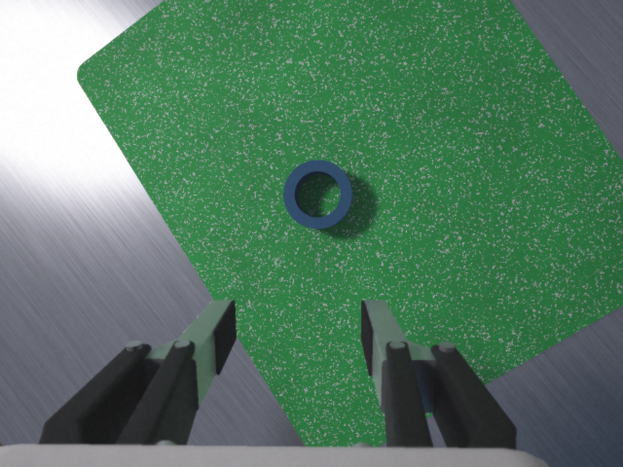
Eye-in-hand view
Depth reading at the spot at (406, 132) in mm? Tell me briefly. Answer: Somewhere near 299 mm.
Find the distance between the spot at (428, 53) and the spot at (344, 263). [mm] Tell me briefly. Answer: About 161 mm.
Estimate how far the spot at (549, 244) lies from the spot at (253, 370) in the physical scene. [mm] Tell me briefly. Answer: That's roughly 232 mm.
